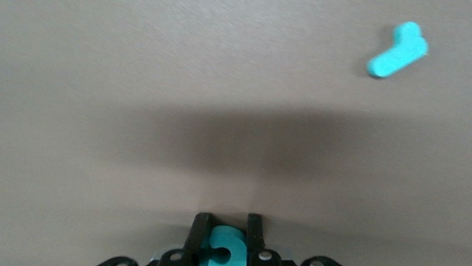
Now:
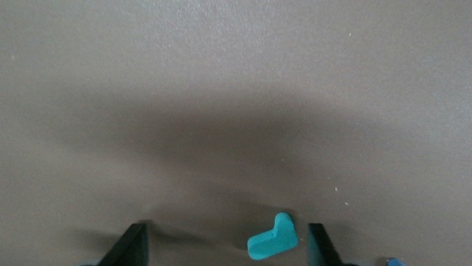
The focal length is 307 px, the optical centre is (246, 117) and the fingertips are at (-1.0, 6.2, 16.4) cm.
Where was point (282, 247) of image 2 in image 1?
[411, 55]
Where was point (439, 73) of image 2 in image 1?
out of view
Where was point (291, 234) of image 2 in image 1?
[419, 40]
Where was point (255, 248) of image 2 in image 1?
[379, 64]
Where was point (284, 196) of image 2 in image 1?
[398, 10]
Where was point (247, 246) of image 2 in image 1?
[368, 67]
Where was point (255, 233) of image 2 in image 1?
[373, 54]
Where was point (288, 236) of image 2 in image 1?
[416, 42]
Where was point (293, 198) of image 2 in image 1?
[409, 9]
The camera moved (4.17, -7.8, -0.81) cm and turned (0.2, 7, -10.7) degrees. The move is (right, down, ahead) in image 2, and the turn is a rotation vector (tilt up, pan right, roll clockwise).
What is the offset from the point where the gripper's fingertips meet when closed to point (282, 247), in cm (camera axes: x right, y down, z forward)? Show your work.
Match in image 1: (411, 55)
Lens distortion: small
Corrected for the turn = (411, 55) rotated by (-0.2, -7, 10.7) degrees = (373, 86)
Parallax in y = 86 - 247 = -161 px
Pixels from centre = 86 - 117 = -31 px
Depth = (focal length * move down - pixels from centre * move ahead) / parallax = (307 * (-7.8) - (-31) * (-0.81)) / (-161) = (-2394.6 - 25.11) / (-161) = -2419.71 / (-161) = 15.0 cm
Right of the camera = (x - centre x) * depth / focal length = (282 - 246) * 15.0 / 307 = 1.8 cm
Down from the camera = (y - centre y) * depth / focal length = (247 - 117) * 15.0 / 307 = 6.4 cm
Offset = (right, down, depth) - fingertips = (1.8, 6.4, 15.0) - (-1.0, 6.2, 16.4) = (2.8, 0.2, -1.4) cm
Would the fingertips close on that exact spot? maybe
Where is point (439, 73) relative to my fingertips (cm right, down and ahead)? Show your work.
Match in image 1: out of view, so can't triangulate
Depth by eye: about 14.8 cm
Right of the camera = (x - centre x) * depth / focal length = (439 - 246) * 14.8 / 307 = 9.3 cm
Down from the camera = (y - centre y) * depth / focal length = (73 - 117) * 14.8 / 307 = -2.1 cm
Offset = (right, down, depth) - fingertips = (9.3, -2.1, 14.8) - (-1.0, 6.2, 16.4) = (10.3, -8.3, -1.6) cm
Would the fingertips close on that exact spot? no
